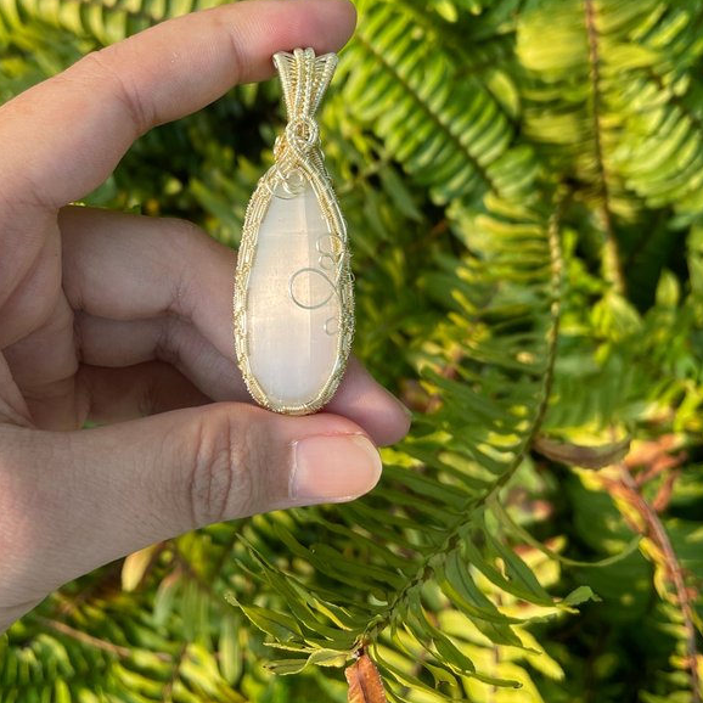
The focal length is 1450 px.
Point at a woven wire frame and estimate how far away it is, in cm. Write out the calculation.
Location: (319, 181)
Opposite edges: (292, 412), (303, 52)
Apparent size = sqrt((303 - 292)^2 + (412 - 52)^2) = 360 px
Real size ≈ 6.3 cm
Distance from the camera = focal length * real size / apparent size = 1450 * 6.3 / 360 = 25.4 cm
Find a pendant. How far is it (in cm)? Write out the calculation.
Location: (293, 260)
Opposite edges: (288, 414), (302, 51)
Apparent size = sqrt((302 - 288)^2 + (414 - 51)^2) = 363 px
Real size ≈ 6.2 cm
Distance from the camera = focal length * real size / apparent size = 1450 * 6.2 / 363 = 24.8 cm
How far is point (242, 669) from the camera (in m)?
0.336
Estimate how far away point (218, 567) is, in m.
0.326
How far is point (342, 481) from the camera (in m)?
0.241
